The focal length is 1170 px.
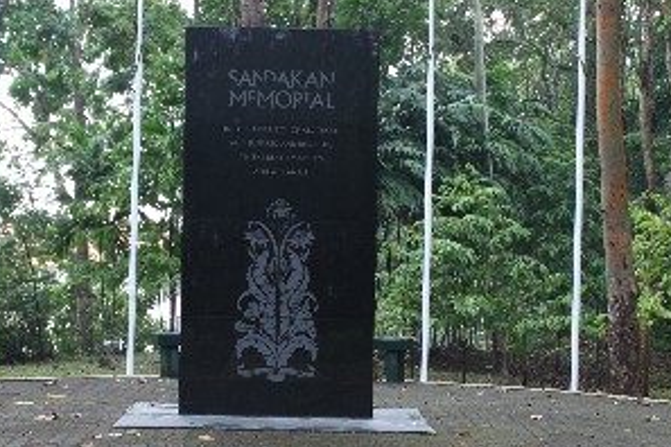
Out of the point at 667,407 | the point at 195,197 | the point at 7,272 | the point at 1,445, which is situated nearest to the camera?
the point at 1,445

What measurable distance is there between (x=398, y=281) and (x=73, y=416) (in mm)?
8102

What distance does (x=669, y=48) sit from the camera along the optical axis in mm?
19184

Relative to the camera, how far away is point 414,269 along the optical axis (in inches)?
669

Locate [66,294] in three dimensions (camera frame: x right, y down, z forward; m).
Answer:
(-4.88, 1.29, 21.00)

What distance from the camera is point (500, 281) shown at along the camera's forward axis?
17981 mm

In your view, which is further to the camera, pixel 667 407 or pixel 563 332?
pixel 563 332

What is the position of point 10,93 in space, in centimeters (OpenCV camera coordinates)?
(-698, -278, 2486)

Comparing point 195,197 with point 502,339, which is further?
point 502,339

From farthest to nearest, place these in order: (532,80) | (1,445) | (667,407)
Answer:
(532,80) → (667,407) → (1,445)

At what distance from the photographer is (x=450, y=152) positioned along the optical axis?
2200cm

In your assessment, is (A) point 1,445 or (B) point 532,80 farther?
(B) point 532,80

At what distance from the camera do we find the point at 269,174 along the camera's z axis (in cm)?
927

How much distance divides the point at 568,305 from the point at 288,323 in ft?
37.6

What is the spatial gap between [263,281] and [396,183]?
12315 mm

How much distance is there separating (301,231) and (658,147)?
17719mm

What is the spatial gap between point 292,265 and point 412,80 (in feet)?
46.6

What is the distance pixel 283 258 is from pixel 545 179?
14965 mm

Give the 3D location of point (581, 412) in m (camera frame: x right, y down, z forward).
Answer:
(2.25, 1.73, 10.73)

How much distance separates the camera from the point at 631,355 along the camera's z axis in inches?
535

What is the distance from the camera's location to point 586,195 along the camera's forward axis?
23.5 metres

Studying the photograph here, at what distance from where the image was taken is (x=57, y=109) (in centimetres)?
2487

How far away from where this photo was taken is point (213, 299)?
363 inches
